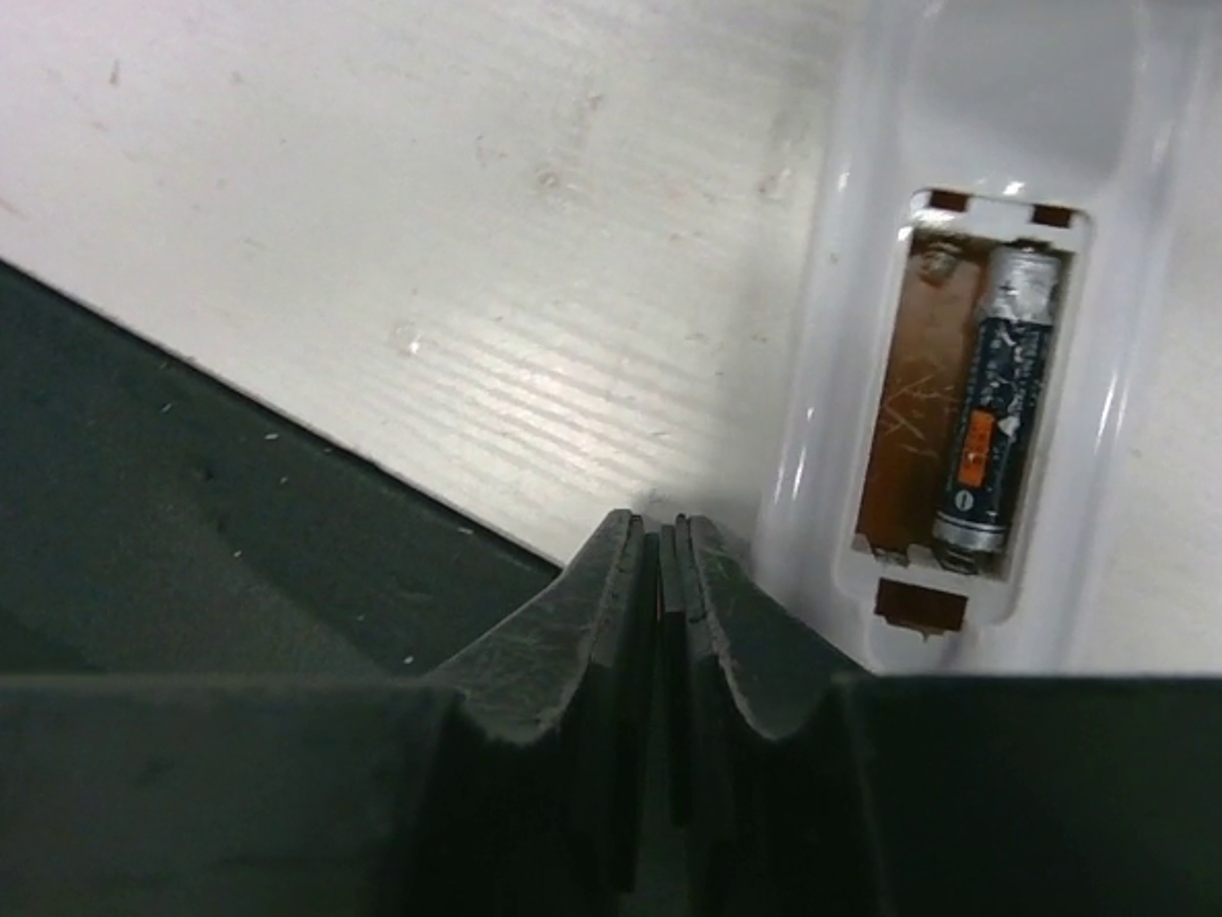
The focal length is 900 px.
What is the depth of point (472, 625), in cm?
16.1
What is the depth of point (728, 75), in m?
0.144
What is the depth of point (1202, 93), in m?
0.131
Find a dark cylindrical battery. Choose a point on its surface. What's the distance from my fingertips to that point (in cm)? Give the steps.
Where the fingertips would meet: pixel (657, 531), depth: about 14.9 cm
Dark cylindrical battery: pixel (1012, 334), depth: about 12.1 cm
Forward = object depth - fingertip depth = 12.1 - 14.9 = -2.8 cm
Right of the fingertips: about 4.9 cm
Down from the fingertips: about -3.0 cm
Straight-line distance = sqrt(forward^2 + right^2 + down^2) = sqrt((-2.8)^2 + 4.9^2 + (-3.0)^2) = 6.4 cm
